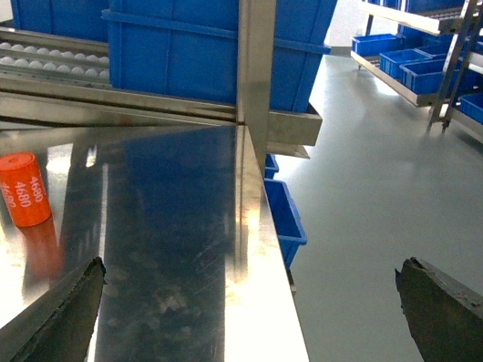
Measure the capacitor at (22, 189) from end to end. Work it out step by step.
Real size ≈ 9.4 cm
Edge pixels: (12, 154), (33, 225)
Size in pixels = √((33 − 12)² + (225 − 154)²) = 74 px
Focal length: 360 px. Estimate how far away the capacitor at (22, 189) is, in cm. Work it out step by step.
Distance = focal length × real size / size in pixels = 360 × 9.4 / 74 = 45.7 cm
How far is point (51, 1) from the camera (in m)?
1.147
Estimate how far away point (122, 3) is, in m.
0.746
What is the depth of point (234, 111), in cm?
80.5
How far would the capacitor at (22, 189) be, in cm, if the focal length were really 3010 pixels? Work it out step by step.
Distance = focal length × real size / size in pixels = 3010 × 9.4 / 74 = 382.4 cm
